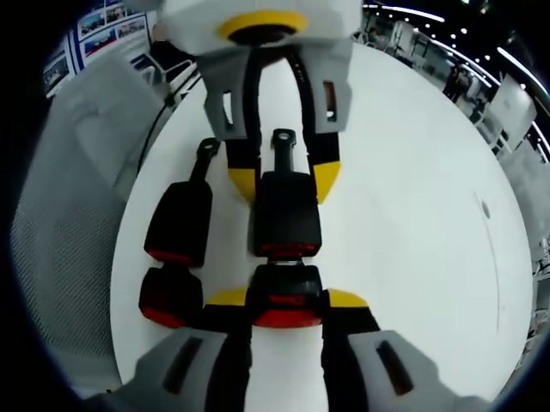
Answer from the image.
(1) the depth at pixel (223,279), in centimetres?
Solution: 14.0 cm
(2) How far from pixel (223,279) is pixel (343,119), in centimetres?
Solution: 15.2 cm
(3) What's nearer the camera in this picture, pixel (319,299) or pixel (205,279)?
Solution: pixel (319,299)
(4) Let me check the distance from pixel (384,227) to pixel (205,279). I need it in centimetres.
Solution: 18.1 cm
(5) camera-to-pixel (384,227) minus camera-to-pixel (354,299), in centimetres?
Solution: 8.1 cm
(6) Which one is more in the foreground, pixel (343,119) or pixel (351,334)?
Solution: pixel (351,334)
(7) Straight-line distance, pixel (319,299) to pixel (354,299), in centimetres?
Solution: 3.0 cm
